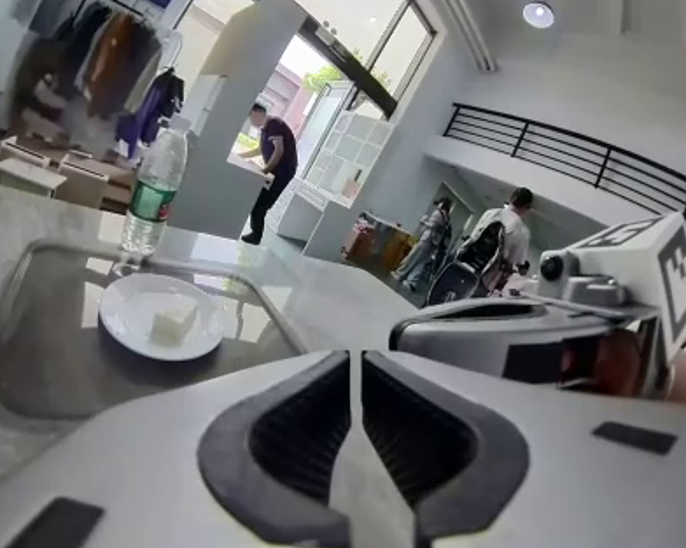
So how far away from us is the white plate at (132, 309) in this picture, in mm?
287 millimetres.
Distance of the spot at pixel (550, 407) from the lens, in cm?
5.6 centimetres.
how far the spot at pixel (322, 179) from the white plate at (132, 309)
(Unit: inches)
133.3 inches.
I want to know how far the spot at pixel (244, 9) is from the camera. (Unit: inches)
54.0 inches.
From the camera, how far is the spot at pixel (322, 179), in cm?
340.0 centimetres.
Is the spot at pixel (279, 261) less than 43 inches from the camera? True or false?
True.
